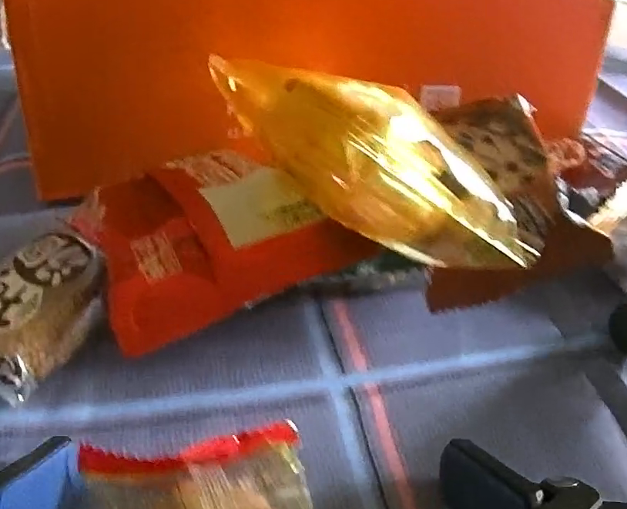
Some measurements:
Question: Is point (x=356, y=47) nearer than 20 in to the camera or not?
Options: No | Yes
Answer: Yes

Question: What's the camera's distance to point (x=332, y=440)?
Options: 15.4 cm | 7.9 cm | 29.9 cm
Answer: 15.4 cm

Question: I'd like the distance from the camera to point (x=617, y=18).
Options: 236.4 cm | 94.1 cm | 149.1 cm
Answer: 94.1 cm

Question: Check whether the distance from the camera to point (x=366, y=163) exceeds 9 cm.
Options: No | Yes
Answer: Yes

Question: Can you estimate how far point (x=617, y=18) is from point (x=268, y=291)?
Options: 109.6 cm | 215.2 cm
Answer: 109.6 cm

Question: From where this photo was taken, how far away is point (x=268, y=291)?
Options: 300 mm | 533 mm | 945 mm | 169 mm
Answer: 169 mm

